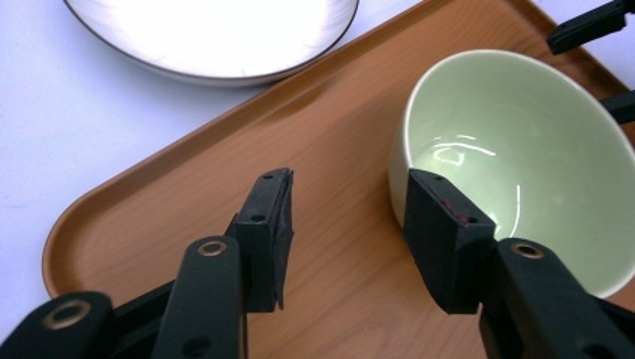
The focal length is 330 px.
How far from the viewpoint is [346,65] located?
22.4 cm

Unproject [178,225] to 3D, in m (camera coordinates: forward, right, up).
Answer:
(0.168, -0.072, -0.023)

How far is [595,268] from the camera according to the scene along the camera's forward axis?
0.491 ft

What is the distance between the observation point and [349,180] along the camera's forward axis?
0.20 m

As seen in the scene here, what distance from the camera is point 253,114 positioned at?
19.4 cm

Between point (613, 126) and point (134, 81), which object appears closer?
point (613, 126)

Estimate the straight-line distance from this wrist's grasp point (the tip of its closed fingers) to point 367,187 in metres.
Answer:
0.09

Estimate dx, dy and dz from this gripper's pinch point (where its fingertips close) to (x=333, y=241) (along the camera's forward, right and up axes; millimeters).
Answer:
(68, -1, -27)

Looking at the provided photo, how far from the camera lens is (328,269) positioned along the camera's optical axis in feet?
0.57

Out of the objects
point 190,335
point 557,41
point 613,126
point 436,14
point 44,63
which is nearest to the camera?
point 190,335

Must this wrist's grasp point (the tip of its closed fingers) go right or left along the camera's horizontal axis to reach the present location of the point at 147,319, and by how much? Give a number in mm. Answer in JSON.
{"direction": "left", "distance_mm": 44}

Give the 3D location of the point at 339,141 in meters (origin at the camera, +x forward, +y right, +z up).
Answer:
(0.204, 0.013, 0.024)

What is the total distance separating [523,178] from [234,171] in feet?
0.57

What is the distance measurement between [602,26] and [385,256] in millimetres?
206

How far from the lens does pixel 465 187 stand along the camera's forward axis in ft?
0.66

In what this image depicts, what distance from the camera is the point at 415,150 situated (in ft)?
0.65

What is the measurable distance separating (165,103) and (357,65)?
5.03 inches

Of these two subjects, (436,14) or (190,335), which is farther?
(436,14)

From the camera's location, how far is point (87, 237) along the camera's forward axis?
0.16 m

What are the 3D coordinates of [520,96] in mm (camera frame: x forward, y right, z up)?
(180, 113, 47)

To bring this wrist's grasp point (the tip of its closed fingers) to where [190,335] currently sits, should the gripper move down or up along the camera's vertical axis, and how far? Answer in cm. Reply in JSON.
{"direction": "down", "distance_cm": 1.7}

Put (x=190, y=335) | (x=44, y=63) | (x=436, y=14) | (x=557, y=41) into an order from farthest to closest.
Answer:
(x=436, y=14) → (x=557, y=41) → (x=44, y=63) → (x=190, y=335)

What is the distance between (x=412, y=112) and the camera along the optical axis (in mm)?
161

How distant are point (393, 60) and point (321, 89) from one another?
62mm

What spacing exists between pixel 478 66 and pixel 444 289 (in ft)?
0.44

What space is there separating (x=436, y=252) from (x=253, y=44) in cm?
18.2

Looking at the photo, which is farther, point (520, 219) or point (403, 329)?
point (520, 219)
